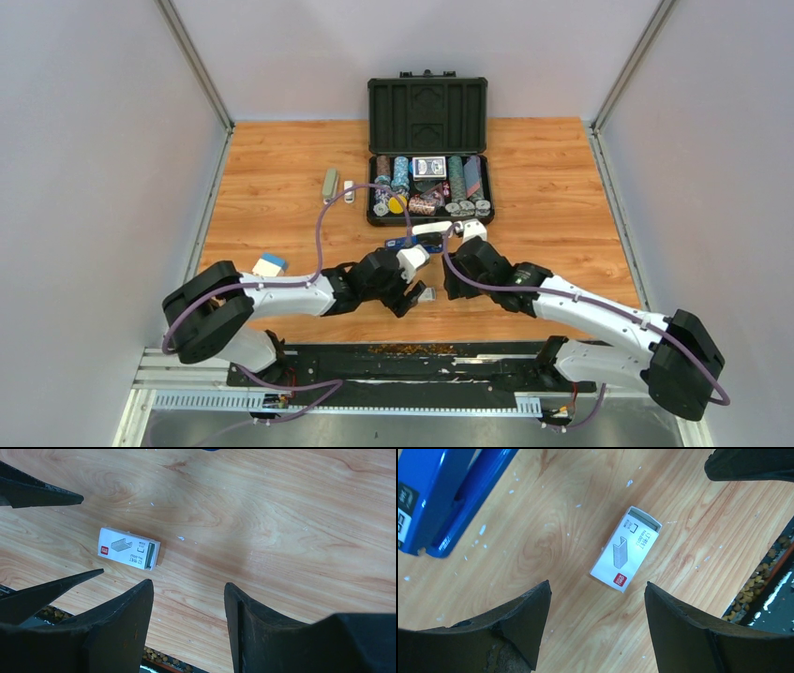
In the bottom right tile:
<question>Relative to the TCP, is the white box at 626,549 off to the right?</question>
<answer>Yes.</answer>
